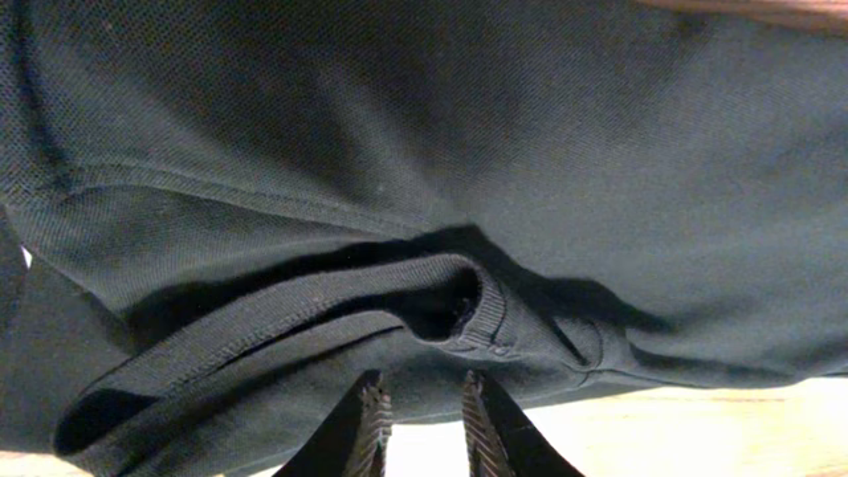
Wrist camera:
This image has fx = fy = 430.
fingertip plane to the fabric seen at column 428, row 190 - 0.05 metres
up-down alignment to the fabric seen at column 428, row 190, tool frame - up: 0.03 metres
